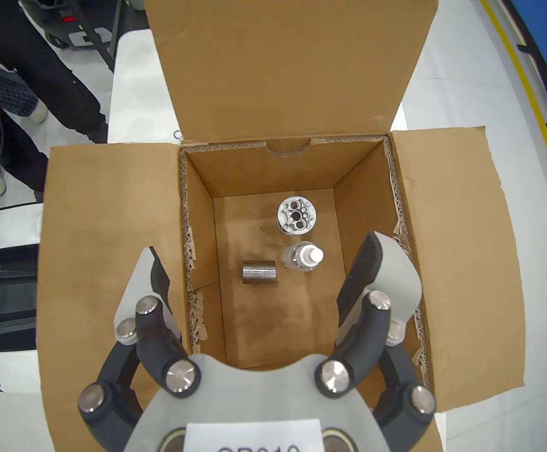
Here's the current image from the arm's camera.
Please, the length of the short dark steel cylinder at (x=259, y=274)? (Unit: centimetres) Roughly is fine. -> ~5 centimetres
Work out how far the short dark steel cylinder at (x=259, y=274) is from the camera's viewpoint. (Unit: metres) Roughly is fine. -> ~0.31 metres
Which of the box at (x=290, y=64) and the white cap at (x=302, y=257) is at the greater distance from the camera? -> the white cap
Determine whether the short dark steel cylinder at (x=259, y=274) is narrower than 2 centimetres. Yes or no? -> no
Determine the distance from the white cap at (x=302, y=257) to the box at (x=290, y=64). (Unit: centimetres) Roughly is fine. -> ~19 centimetres
